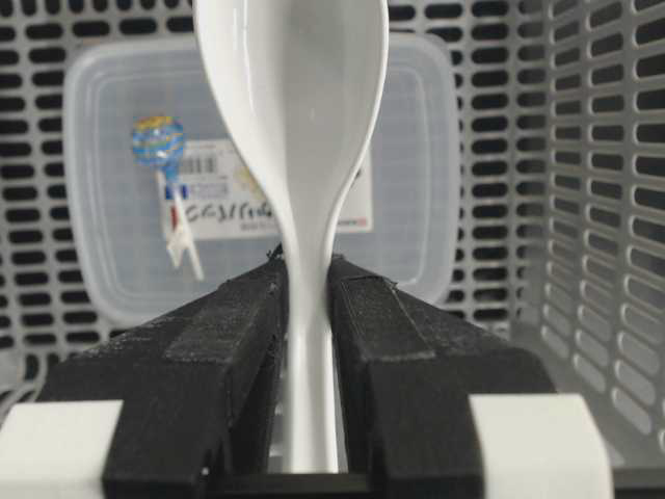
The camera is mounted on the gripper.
Operator: Let me know the depth of the lollipop @ (158, 139).
Robot: about 328 millimeters
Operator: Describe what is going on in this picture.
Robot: A black gripper with two fingers is holding a white utensil up close to the camera. Below it is a grey plastic basket with a translucent container inside, along with a wrapped candy on a stick and a package with a barcode and Japanese writing.
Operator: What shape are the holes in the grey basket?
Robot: They are elongated slots with rounded ends.
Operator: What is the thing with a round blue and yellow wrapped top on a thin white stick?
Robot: A lollipop
Operator: How far would I have to move to get from the point at (171, 148) to the lollipop @ (158, 139) in a straight line?
Robot: about 8 millimeters
Operator: distance camera the point at (129, 284)
Robot: about 369 millimeters
